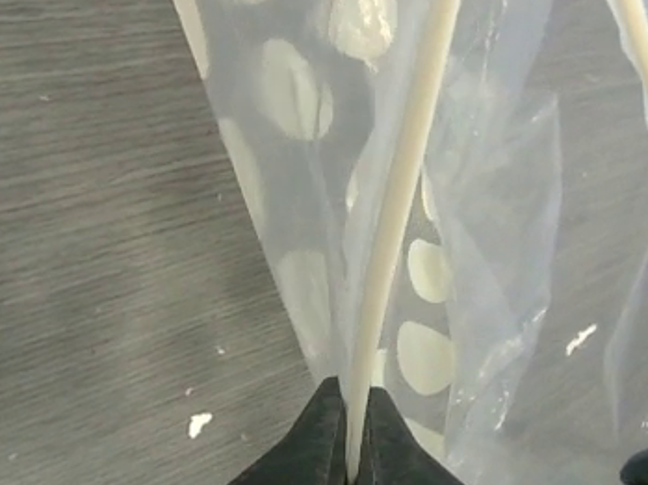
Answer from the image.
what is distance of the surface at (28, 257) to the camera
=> The distance from the camera to the surface at (28, 257) is 227 mm.
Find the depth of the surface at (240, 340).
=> The distance between the lens and the surface at (240, 340) is 270 mm.
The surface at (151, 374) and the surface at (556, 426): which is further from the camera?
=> Of the pair the surface at (151, 374) and the surface at (556, 426), the one farther out is the surface at (556, 426).
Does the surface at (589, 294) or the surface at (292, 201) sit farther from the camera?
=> Checking the surface at (589, 294) against the surface at (292, 201), the farther from the camera turns out to be the surface at (589, 294).
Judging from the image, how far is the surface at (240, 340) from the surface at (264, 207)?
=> The estimated distance from the surface at (264, 207) to the surface at (240, 340) is 57 mm.
